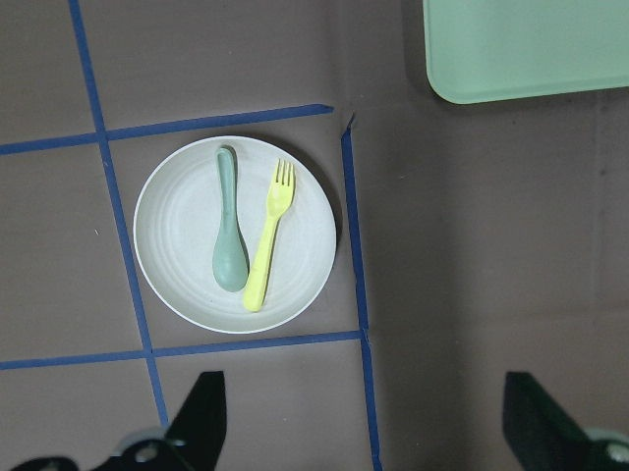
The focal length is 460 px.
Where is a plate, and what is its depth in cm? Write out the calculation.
Location: (178, 208)
Opposite edges: (134, 235), (335, 235)
Size in the image = 335 - 134 = 201 px
True size: about 20.4 cm
Distance from the camera = focal length * true size / size in the image = 460 * 20.4 / 201 = 46.7 cm
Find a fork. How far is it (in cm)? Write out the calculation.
Location: (282, 183)
Opposite edges: (252, 311), (288, 162)
Size in the image = sqrt((288 - 252)^2 + (311 - 162)^2) = 153 px
True size: about 16.3 cm
Distance from the camera = focal length * true size / size in the image = 460 * 16.3 / 153 = 49.0 cm
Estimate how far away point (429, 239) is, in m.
0.474
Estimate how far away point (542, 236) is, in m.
0.468
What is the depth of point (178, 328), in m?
0.511
